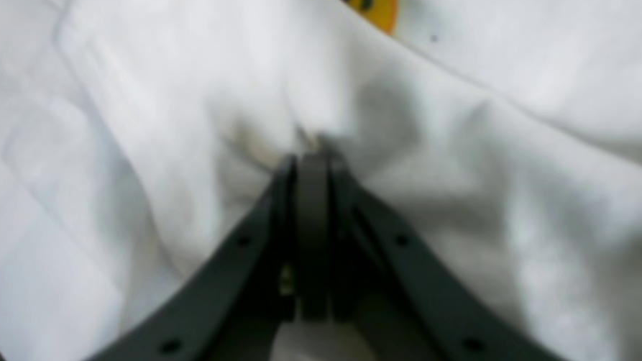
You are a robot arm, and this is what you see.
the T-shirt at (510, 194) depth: 10.3cm
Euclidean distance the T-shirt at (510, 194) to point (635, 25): 4.8cm
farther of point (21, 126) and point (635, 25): point (21, 126)
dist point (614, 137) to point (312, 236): 7.8cm
